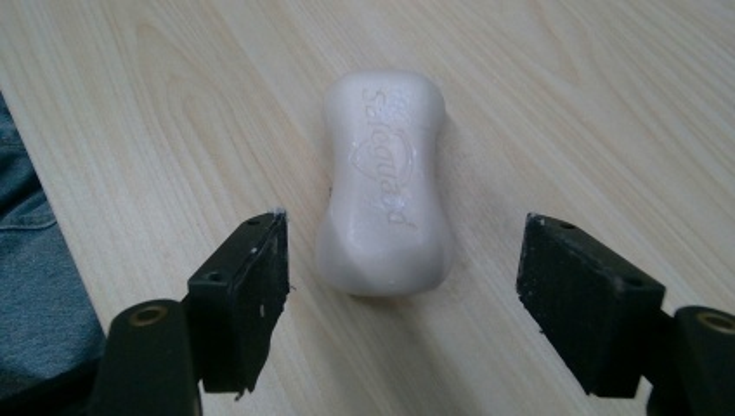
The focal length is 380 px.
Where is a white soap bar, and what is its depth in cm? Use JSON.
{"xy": [387, 189], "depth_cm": 13.3}
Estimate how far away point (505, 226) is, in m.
0.16
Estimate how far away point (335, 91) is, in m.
0.15
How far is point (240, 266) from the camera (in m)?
0.07
